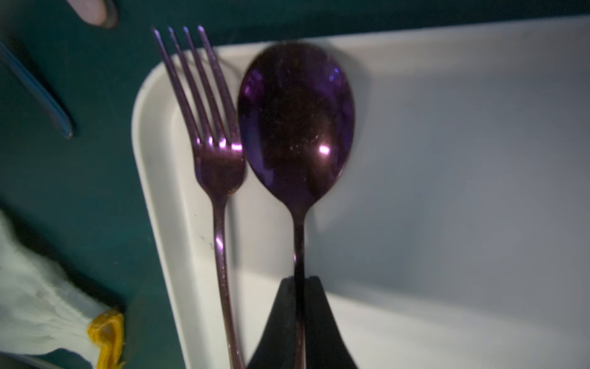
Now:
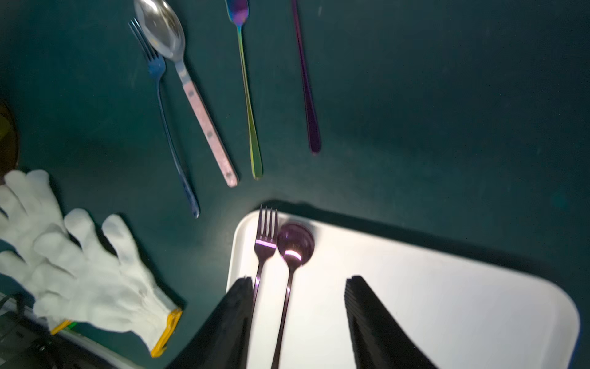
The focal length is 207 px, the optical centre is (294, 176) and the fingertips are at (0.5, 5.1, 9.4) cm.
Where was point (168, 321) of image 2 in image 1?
[91, 335]
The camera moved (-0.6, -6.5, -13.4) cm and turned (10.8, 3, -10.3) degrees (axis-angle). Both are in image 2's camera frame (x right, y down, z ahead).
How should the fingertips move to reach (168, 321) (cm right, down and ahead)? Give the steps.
Same point in image 1: (91, 335)
Lens distortion: small
Corrected for the turn = (91, 335) rotated by (-10.8, -3, 10.3) degrees = (-7, 369)
Parallax in x = -7 - 168 = -175 px
Pixels from centre = -7 - 294 = -301 px
Depth = (focal length * move right - pixels from centre * move ahead) / parallax = (207 * (-0.6) - (-301) * (-13.4)) / (-175) = (-124.2 - 4033.4) / (-175) = -4157.6 / (-175) = 23.8 cm
Right of the camera ≈ -14.6 cm
Down from the camera ≈ 15.6 cm
Offset = (right, down, depth) - fingertips = (-14.6, 15.6, 23.8) - (0.5, 5.1, 9.4) = (-15.1, 10.5, 14.4) cm
Between the fingers? no
